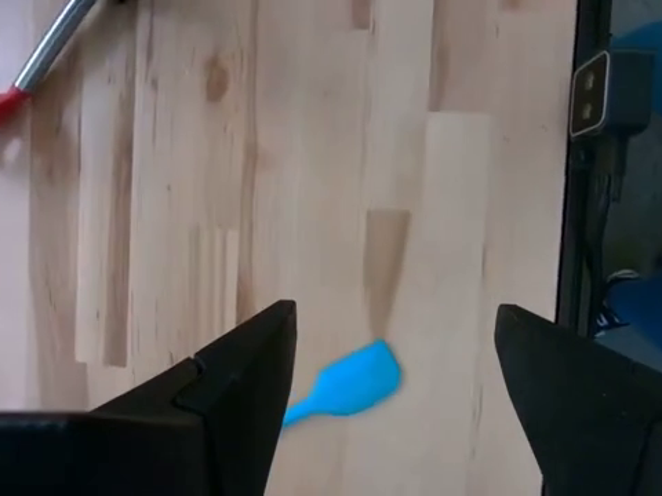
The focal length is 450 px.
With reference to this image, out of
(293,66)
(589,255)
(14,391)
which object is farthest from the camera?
(14,391)

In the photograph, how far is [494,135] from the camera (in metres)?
0.302

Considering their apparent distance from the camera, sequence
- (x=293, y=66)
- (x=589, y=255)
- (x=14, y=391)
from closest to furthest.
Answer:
1. (x=589, y=255)
2. (x=293, y=66)
3. (x=14, y=391)

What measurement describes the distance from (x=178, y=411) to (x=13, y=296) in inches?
15.39

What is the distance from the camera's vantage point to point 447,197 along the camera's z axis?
0.309 meters

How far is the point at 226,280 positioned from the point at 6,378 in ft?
0.683

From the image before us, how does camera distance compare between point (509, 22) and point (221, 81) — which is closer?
point (509, 22)

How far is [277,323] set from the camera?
9.3 cm

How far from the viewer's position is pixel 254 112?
33.2 centimetres

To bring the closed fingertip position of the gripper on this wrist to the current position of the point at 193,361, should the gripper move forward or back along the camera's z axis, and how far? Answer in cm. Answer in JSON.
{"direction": "back", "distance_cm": 3.1}

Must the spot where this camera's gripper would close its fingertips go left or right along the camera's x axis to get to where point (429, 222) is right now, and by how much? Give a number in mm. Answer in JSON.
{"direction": "right", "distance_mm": 53}

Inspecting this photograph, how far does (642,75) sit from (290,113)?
0.220 metres

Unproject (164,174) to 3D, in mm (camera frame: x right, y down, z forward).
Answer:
(-125, -56, 345)

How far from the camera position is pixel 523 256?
30.1 cm

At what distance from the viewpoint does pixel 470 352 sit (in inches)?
12.18

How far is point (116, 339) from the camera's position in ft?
1.170

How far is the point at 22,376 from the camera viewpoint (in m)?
0.373

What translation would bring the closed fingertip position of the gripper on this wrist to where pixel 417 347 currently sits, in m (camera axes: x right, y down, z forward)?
(0.046, 0.051, 0.207)

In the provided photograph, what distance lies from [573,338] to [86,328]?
14.60 inches

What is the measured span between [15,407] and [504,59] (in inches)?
18.22

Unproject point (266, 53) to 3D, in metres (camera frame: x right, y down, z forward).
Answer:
(-0.046, -0.142, 0.329)

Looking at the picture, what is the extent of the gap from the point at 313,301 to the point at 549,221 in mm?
174

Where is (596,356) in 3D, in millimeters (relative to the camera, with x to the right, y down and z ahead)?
(46, 19, 74)

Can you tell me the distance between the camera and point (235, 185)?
336 millimetres

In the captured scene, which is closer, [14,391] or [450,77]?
[450,77]

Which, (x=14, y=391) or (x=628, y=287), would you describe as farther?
(x=14, y=391)

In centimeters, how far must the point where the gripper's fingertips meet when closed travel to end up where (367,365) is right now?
21.9
